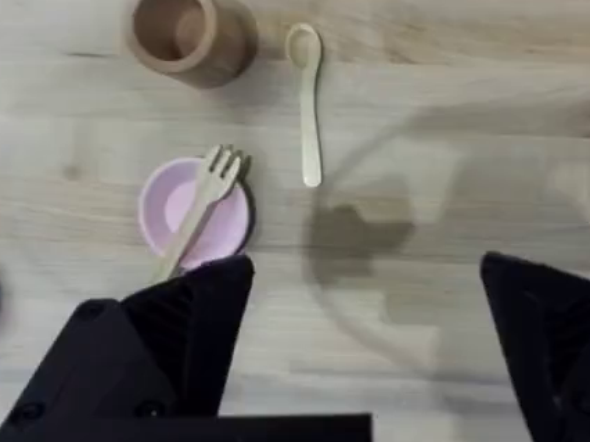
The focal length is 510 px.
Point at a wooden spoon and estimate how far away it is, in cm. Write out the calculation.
Pixel: (310, 99)
Opposite edges: (303, 24), (303, 183)
Span in the image = 183 - 24 = 159 px
Actual span ~ 10.9 cm
Distance = focal length * actual span / span in the image = 510 * 10.9 / 159 = 35.0 cm
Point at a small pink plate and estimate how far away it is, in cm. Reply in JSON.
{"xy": [173, 208], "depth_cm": 36.5}
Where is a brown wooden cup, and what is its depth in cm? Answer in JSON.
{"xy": [184, 29], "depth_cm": 34.4}
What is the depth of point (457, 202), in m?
0.355
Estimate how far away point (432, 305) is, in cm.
36.5
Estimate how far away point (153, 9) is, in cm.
31.1
